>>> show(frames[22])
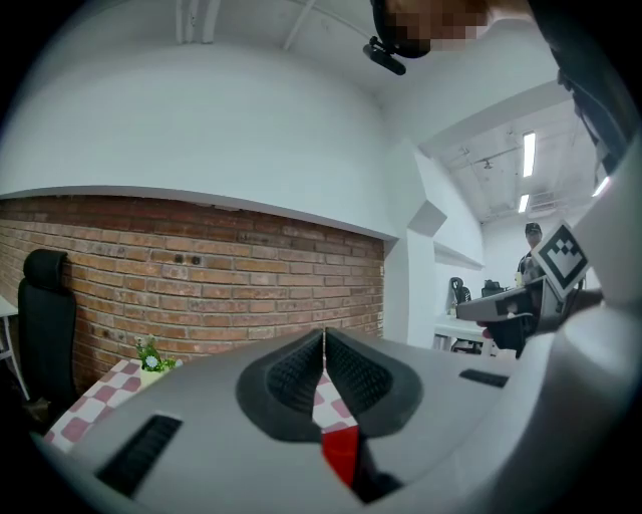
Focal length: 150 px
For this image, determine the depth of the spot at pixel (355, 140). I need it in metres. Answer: around 0.846 meters
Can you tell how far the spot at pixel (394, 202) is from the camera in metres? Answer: around 0.948 meters
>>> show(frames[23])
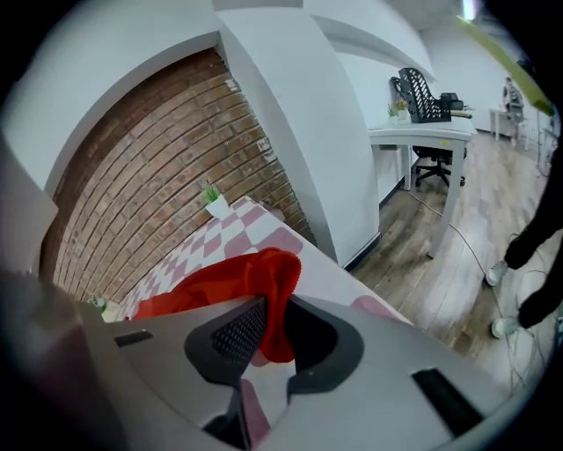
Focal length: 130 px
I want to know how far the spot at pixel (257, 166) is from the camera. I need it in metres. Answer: around 0.561 meters
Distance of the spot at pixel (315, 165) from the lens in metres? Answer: around 0.455 meters
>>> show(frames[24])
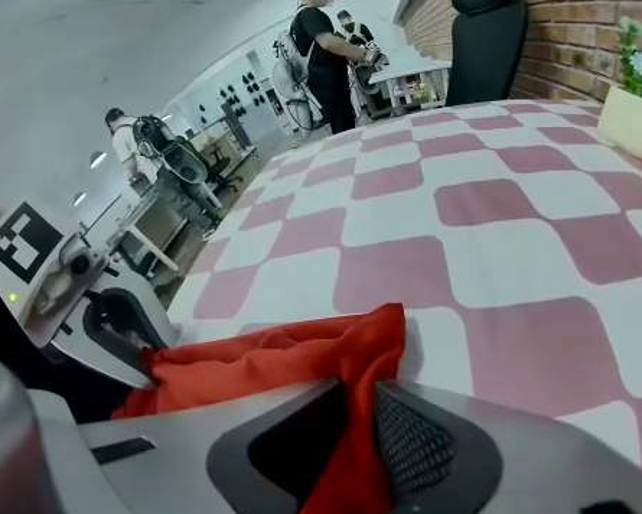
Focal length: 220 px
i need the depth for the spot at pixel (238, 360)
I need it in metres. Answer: around 0.142 meters
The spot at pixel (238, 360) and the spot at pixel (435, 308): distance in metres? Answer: around 0.135 meters
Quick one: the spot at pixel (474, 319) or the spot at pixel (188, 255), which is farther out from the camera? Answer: the spot at pixel (188, 255)
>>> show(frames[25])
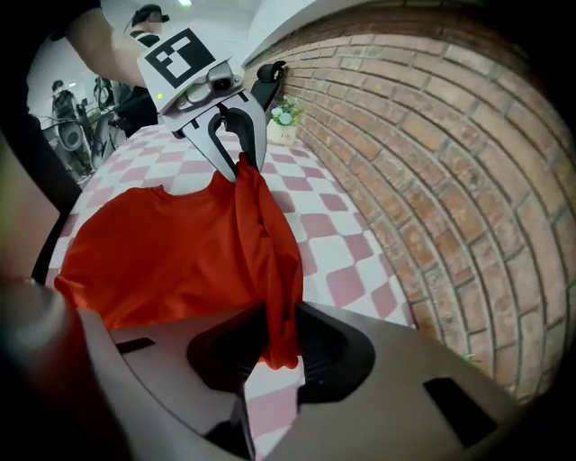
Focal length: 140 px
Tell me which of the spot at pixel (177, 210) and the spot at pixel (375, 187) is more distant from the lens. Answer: the spot at pixel (375, 187)
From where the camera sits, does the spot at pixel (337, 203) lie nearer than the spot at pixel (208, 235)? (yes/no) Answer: no
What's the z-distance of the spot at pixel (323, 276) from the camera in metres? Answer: around 0.227 meters
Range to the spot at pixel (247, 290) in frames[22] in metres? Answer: around 0.591 meters
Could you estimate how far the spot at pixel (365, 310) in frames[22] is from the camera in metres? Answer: around 0.892 meters
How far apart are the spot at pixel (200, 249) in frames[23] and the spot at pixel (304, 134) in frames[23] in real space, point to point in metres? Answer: around 0.505 meters
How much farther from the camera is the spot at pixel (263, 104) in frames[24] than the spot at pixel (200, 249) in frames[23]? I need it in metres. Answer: 4.261 meters
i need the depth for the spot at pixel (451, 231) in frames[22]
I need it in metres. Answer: around 1.534 meters
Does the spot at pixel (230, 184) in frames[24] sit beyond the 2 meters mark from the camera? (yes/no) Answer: yes
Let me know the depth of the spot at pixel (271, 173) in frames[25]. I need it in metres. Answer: around 0.353 meters
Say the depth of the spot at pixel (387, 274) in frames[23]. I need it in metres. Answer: around 0.695 meters
